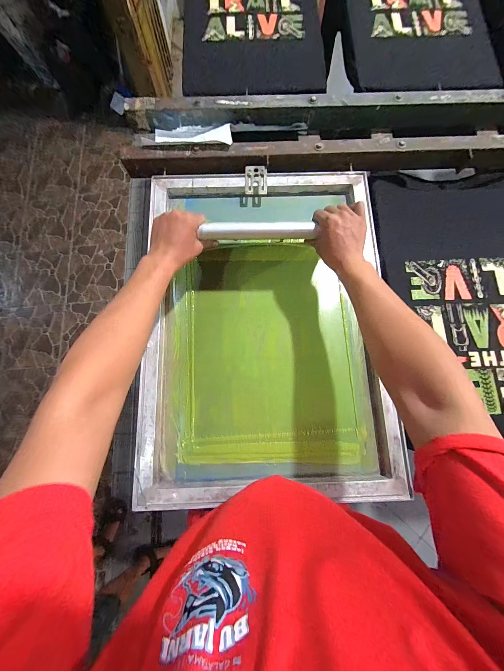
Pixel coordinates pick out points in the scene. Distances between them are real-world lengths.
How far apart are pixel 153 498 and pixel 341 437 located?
0.376 metres

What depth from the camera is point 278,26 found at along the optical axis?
708 mm

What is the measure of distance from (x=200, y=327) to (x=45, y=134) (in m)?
2.415

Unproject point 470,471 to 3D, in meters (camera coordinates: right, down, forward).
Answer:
(0.185, 0.116, 0.205)

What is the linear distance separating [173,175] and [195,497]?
2.335ft

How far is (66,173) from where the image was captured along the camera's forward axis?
70.27 inches

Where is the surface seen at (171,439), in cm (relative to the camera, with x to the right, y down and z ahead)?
(-16.1, 21.0, 48.7)

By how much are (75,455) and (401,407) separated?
36.4 cm

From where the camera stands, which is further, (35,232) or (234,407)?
(35,232)

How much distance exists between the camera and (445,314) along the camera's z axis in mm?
536

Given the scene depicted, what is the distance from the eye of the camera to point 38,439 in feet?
0.739

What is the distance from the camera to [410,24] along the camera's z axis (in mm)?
701

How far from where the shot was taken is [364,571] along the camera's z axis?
0.218 meters

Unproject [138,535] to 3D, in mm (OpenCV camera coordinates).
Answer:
(-578, 1021, 1237)

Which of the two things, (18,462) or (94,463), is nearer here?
(18,462)

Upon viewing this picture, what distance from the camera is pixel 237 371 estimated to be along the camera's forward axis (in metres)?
0.513

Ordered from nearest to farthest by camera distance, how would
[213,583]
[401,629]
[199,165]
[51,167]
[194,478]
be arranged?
[401,629]
[213,583]
[194,478]
[199,165]
[51,167]

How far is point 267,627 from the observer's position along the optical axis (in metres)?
0.171

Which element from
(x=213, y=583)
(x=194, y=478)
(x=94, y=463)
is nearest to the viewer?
(x=213, y=583)

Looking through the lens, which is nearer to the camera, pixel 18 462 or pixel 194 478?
pixel 18 462

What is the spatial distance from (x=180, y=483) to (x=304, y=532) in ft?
0.955

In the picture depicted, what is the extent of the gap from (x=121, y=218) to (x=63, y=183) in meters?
0.573

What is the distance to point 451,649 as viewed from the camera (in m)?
0.158
